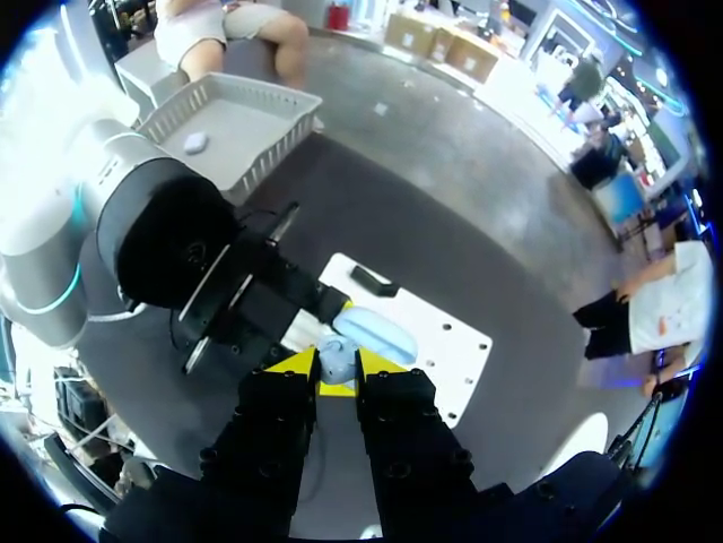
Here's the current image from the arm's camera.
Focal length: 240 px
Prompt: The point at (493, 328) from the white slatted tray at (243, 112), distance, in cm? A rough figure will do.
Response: 64

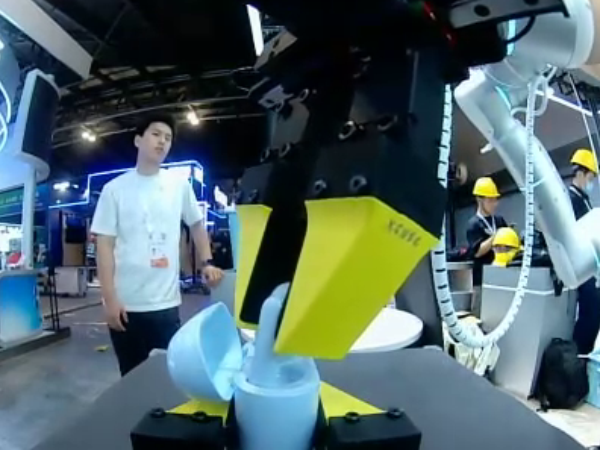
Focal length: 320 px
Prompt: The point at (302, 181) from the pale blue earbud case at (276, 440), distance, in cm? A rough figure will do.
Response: 7

